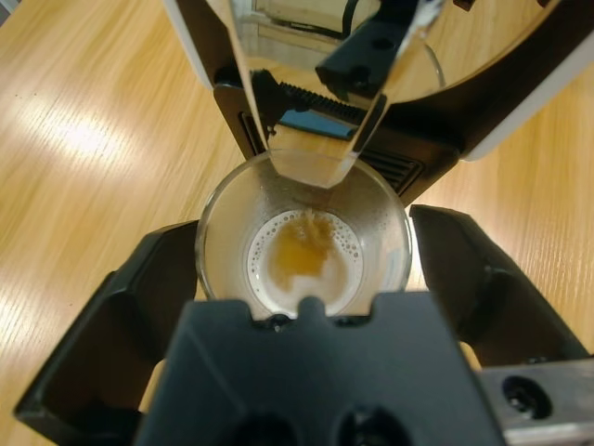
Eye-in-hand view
Find the distance between the surface at (459, 70) and the camera. Report lengths in cm. Format: JSON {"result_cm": 6.7}
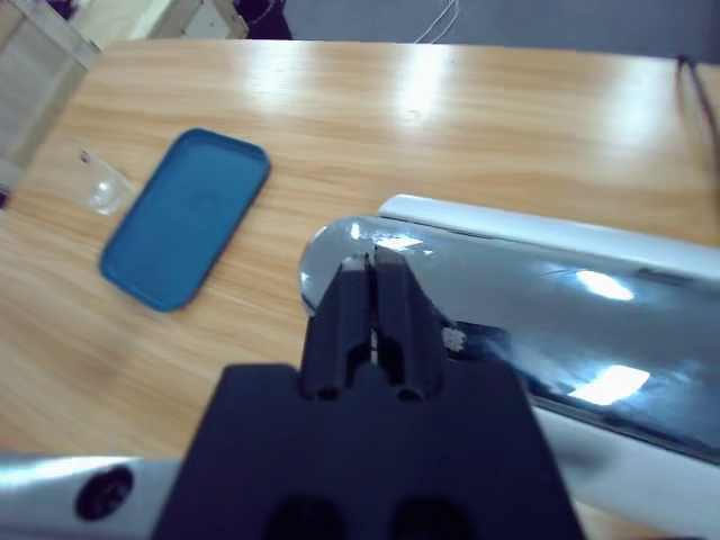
Find the distance between the surface at (583, 97) and the camera. Report lengths in cm. Format: JSON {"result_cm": 33.6}
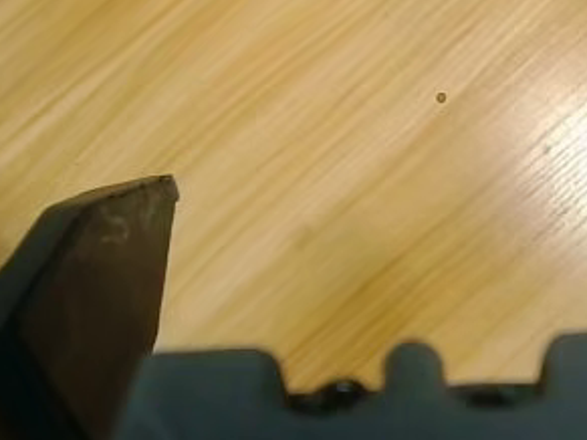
Find the distance between the surface at (249, 283) and the camera. Report lengths in cm. Format: JSON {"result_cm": 22.1}
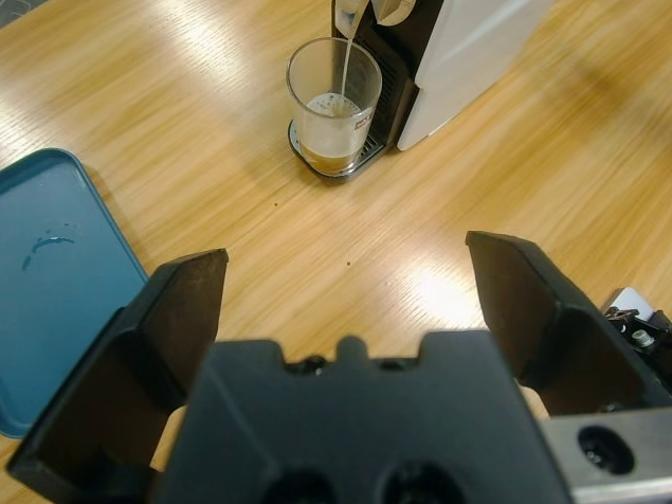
Find the distance between the surface at (71, 230) and the camera. Report lengths in cm. Format: JSON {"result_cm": 30.7}
